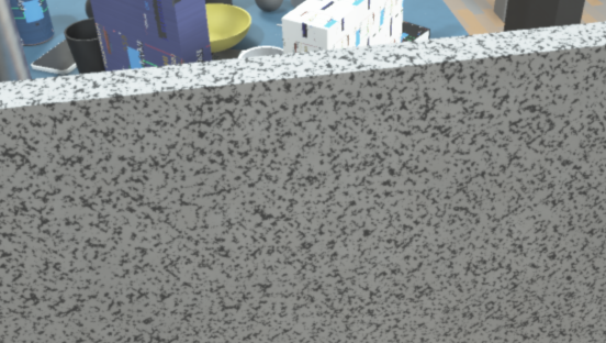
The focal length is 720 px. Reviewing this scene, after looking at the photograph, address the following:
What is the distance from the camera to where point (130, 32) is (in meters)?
1.035

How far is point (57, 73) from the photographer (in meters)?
1.240

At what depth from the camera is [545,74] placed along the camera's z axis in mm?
296

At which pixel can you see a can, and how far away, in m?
[30, 9], 1.286 m

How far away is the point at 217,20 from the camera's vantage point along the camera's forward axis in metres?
1.352

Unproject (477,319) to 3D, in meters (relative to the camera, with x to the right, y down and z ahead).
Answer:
(0.092, 0.078, 0.384)

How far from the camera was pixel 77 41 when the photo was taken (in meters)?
1.102

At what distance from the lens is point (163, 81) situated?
0.918 ft

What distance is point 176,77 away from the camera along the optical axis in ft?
0.926

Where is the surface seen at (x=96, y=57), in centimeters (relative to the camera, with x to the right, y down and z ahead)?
(-32.1, -17.6, 112.4)

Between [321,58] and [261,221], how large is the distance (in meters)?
0.078

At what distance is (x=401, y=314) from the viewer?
37.3cm
